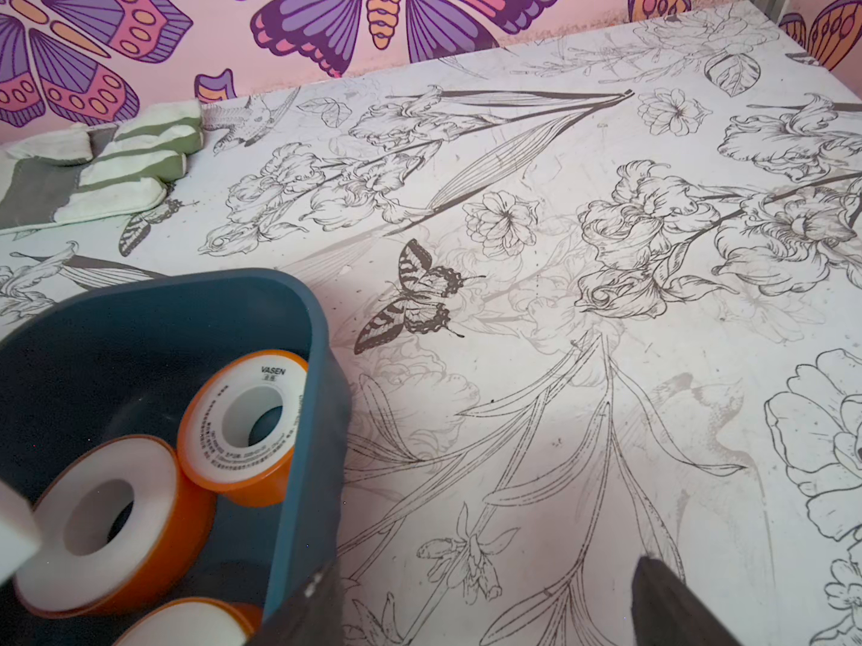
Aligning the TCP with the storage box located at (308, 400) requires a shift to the left.
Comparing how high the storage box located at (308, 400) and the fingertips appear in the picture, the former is higher.
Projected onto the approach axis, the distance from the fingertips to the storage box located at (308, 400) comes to 2.8 inches.
